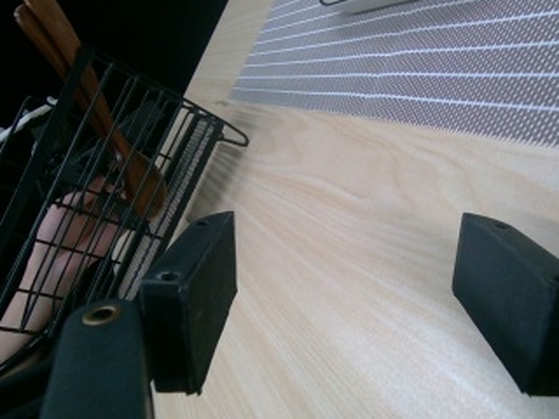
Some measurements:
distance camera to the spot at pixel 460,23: 16.9cm
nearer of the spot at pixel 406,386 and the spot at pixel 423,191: the spot at pixel 406,386
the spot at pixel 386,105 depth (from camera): 19.0cm
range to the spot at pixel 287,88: 29.7cm
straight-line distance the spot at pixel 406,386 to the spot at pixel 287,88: 23.2cm
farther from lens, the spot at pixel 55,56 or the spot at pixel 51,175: the spot at pixel 51,175
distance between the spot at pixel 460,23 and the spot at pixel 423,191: 8.3cm
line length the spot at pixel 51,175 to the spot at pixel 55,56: 21.0cm
